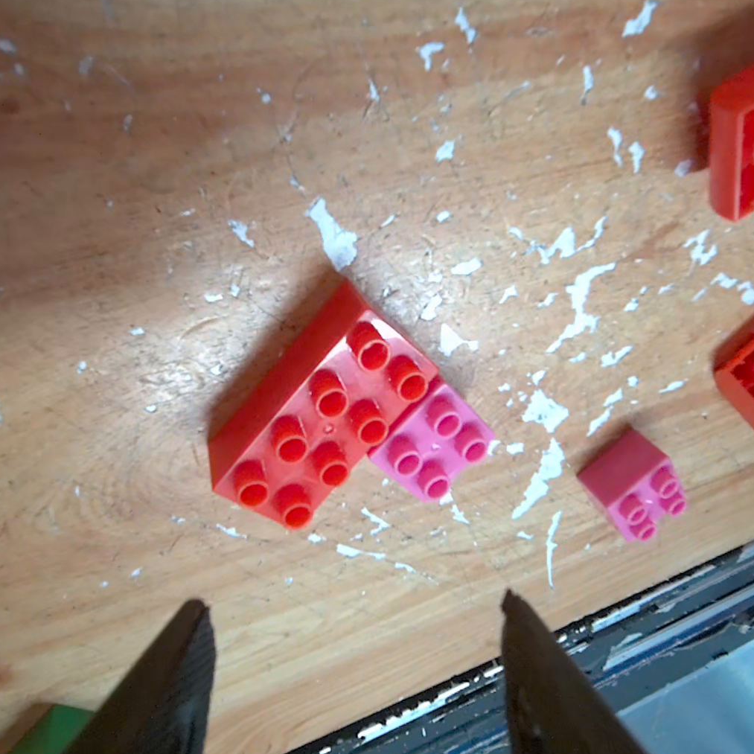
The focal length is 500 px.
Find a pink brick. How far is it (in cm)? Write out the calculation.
Location: (631, 481)
Opposite edges: (606, 450), (663, 518)
Apparent size = √((663 − 606)² + (518 − 450)²) = 89 px
True size ≈ 3.6 cm
Depth = focal length × true size / apparent size = 500 × 3.6 / 89 = 20.2 cm
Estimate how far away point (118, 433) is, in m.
0.139
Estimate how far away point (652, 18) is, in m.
0.138
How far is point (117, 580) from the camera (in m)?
0.161
